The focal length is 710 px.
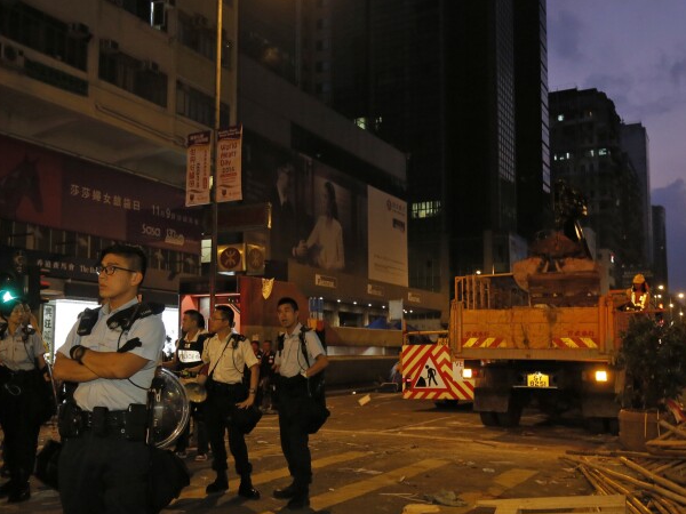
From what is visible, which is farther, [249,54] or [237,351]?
[249,54]

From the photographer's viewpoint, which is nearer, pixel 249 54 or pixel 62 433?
pixel 62 433

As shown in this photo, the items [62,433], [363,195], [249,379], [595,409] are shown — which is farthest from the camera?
[363,195]

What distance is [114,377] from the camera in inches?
135

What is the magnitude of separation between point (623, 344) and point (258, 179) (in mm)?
33203

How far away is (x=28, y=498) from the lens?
6704 mm

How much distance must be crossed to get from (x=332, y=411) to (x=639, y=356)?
8405 mm

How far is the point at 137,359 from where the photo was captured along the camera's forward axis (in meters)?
3.49

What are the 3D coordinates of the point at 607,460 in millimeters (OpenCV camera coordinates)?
(2584, 2007, 7114)

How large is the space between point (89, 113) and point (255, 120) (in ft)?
74.8

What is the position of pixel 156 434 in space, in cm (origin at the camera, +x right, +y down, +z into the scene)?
(-104, 99, 388)

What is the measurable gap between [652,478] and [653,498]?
0.14 metres

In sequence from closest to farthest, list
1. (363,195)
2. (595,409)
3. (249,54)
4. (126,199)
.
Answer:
1. (595,409)
2. (126,199)
3. (363,195)
4. (249,54)

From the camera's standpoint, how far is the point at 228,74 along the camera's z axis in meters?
34.3

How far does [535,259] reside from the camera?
1391 cm

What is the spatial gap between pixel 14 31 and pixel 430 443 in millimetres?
19288

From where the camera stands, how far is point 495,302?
14.7 meters

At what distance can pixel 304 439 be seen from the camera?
6755mm

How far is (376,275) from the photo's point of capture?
54.3 meters

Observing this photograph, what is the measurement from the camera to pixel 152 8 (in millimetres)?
29605

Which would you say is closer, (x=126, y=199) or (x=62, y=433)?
(x=62, y=433)

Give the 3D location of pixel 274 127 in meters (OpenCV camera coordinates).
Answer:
(-4.72, -8.86, 49.33)

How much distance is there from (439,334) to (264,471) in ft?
27.0
